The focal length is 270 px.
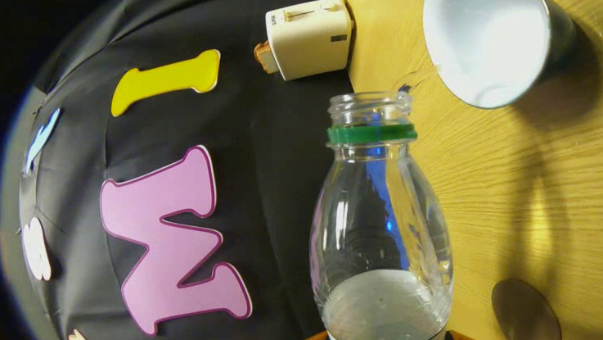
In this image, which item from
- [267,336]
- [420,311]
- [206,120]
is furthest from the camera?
[206,120]

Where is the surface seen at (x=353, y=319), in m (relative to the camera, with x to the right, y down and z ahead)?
(0.016, 0.064, 0.085)

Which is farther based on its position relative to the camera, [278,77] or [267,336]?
[278,77]

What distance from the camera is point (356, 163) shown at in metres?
0.091

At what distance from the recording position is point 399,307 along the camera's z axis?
0.080 meters

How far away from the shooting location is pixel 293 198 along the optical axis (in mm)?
490

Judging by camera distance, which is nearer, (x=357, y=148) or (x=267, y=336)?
(x=357, y=148)

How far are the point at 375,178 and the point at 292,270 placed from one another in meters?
0.421

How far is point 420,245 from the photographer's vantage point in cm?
8.2

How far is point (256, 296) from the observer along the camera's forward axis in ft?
1.464

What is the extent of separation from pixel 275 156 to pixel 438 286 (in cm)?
44.8

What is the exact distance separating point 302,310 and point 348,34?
605 millimetres

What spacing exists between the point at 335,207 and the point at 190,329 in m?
0.555

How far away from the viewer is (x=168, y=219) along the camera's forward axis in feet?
1.615

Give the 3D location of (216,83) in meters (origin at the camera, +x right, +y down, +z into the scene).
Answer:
(-0.212, -0.226, 0.562)

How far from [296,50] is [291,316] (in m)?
0.573

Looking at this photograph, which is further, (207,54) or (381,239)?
(207,54)

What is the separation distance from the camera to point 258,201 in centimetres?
49.1

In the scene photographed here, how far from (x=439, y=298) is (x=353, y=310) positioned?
0.115 feet

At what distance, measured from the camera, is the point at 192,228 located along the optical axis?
0.483 metres

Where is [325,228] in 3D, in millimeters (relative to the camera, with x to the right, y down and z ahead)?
(8, 24, 94)

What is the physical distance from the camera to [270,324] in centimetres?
43.1

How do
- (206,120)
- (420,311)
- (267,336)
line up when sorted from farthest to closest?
(206,120) > (267,336) > (420,311)
